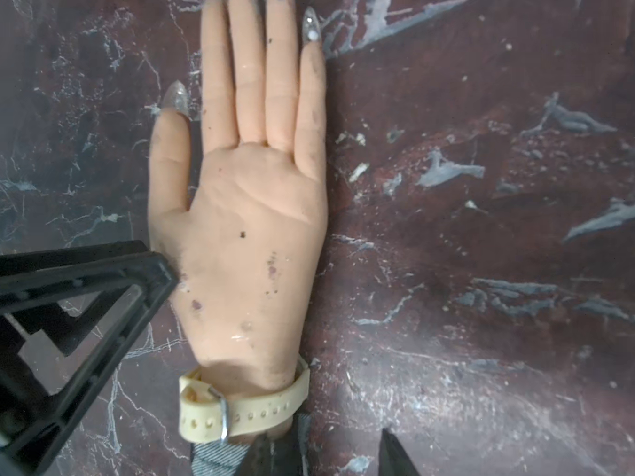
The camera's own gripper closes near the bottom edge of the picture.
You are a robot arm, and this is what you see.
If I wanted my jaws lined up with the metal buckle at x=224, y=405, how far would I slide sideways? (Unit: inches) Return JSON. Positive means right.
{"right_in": -1.6}

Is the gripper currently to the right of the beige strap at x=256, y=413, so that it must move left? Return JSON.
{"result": true}

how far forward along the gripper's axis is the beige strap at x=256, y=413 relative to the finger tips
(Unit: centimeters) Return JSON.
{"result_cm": 3.3}

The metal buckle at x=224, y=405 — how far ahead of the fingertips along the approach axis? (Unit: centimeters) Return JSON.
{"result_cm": 2.8}

